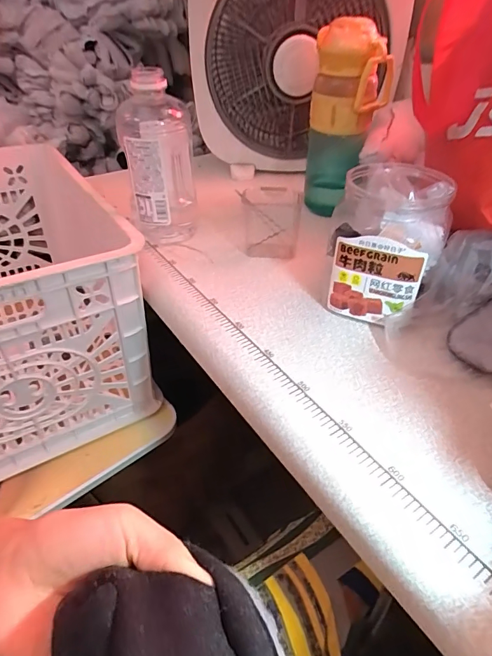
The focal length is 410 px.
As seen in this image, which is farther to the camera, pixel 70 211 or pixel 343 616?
pixel 70 211

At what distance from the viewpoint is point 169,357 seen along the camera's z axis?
1.024 metres

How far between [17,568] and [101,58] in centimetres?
105.3

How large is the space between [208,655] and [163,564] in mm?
43

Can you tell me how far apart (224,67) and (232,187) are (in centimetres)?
20.2

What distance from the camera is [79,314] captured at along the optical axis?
45.4 centimetres

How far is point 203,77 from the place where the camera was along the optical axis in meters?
0.681

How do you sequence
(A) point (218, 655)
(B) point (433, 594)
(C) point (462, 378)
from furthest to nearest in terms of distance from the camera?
(C) point (462, 378) → (B) point (433, 594) → (A) point (218, 655)

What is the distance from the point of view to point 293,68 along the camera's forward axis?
0.637 m

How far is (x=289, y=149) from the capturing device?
729mm

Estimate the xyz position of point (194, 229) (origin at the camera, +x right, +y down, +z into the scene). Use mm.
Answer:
(-72, -139, 578)

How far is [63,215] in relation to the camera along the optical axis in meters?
0.810

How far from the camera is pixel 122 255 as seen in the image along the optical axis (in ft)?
1.442

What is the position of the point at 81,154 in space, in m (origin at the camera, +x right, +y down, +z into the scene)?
(-0.412, -0.435, 1.025)

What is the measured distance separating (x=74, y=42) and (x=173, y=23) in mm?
260

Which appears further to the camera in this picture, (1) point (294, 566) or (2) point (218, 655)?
(1) point (294, 566)

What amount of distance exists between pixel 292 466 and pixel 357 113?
0.427m

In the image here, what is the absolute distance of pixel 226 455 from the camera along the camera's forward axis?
83.5 cm

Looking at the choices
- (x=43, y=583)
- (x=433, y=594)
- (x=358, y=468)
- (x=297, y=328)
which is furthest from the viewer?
(x=297, y=328)

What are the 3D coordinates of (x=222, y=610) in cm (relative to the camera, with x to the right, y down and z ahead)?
(-1.0, 12.4, 18.0)

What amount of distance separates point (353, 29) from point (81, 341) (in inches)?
19.15

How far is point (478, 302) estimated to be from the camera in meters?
0.384

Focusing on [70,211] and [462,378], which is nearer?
[462,378]
